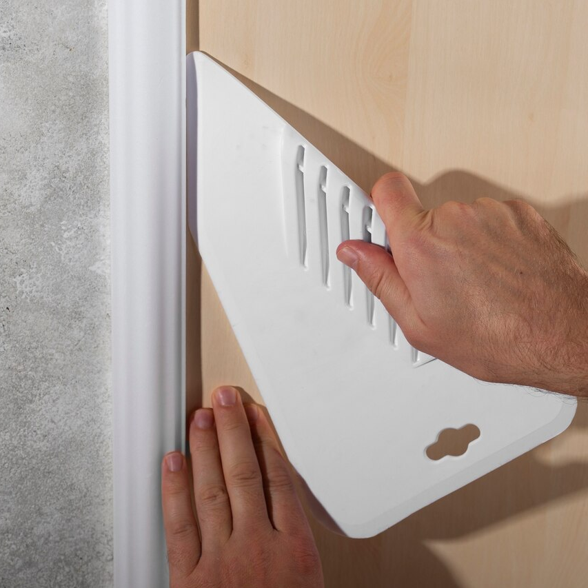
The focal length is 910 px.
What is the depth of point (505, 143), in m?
0.59
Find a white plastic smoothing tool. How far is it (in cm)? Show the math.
Location: (331, 322)
Opposite edges: (187, 64), (442, 494)
Span in the image = sqrt((442 - 187)**2 + (494 - 64)**2) = 500 px
Real span ~ 29.6 cm
Distance = focal length * real span / span in the image = 910 * 29.6 / 500 = 53.9 cm
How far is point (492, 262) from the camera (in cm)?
47.6
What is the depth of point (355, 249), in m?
0.51
